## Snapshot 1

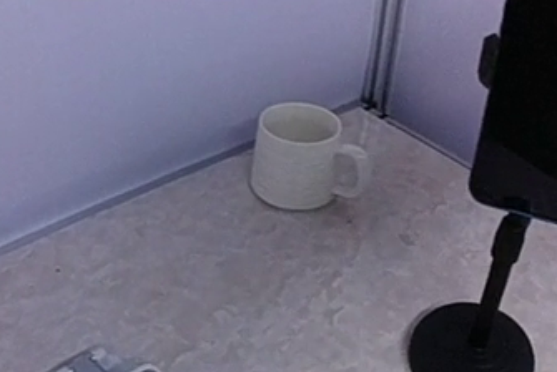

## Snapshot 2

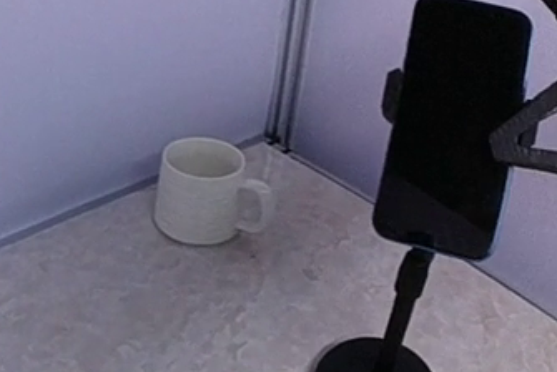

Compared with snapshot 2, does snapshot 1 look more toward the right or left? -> left
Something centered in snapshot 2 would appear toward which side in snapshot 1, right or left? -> right
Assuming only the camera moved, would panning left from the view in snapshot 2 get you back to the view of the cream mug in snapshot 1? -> yes
